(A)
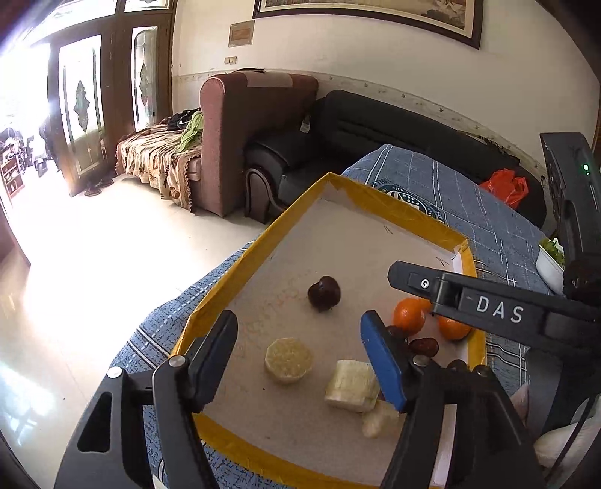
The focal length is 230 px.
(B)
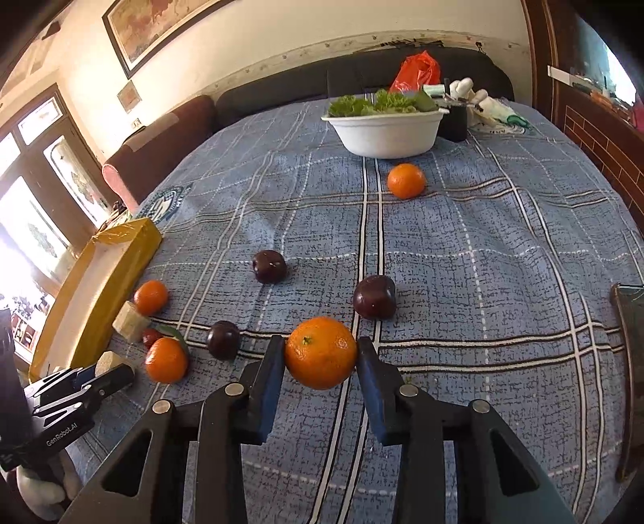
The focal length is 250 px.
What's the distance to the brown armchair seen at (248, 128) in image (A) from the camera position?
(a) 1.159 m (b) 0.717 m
(a) 1.159 m
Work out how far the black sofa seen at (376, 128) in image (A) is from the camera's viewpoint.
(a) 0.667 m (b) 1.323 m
(b) 1.323 m
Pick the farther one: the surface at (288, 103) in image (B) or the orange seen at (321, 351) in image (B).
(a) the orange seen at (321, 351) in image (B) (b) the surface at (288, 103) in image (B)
(b) the surface at (288, 103) in image (B)
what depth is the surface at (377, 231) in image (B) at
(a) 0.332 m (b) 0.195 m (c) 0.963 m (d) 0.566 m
(b) 0.195 m
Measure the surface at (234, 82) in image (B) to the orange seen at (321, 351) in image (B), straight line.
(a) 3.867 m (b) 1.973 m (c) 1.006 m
(b) 1.973 m
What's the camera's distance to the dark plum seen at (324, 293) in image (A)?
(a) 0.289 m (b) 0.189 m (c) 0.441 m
(b) 0.189 m
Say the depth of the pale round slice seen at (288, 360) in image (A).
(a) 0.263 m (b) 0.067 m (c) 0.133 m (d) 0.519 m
(c) 0.133 m
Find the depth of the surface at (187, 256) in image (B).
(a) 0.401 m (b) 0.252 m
(b) 0.252 m
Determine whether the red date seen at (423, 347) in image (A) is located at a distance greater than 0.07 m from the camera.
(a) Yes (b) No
(a) Yes
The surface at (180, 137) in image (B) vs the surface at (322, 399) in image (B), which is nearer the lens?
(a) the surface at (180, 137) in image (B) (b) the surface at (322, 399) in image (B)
(b) the surface at (322, 399) in image (B)
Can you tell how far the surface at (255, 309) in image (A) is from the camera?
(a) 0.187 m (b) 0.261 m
(a) 0.187 m
